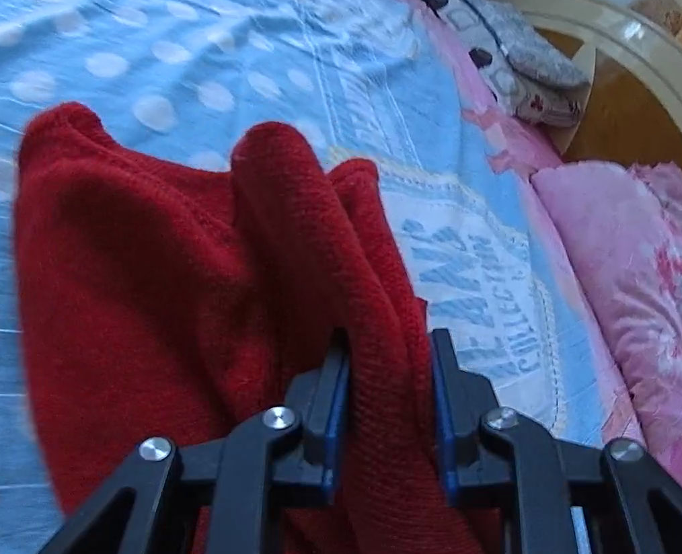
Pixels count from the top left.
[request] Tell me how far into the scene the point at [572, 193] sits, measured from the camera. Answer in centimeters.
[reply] 65.1 centimeters
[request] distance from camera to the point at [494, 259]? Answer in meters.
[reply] 0.436 meters
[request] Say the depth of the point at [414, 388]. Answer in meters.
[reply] 0.095 meters
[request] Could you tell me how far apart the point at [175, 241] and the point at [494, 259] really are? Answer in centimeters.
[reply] 38.0 centimeters
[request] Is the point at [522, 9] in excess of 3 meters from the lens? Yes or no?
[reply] No
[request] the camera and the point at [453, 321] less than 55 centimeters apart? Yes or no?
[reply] Yes
